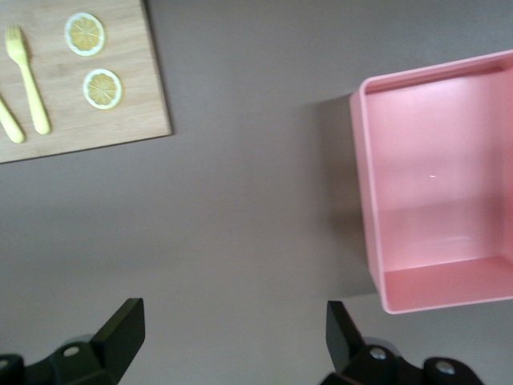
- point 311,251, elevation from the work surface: 0 centimetres
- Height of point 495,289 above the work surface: 9 centimetres
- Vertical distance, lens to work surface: 49 centimetres
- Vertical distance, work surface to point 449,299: 9 centimetres
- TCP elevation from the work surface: 35 centimetres
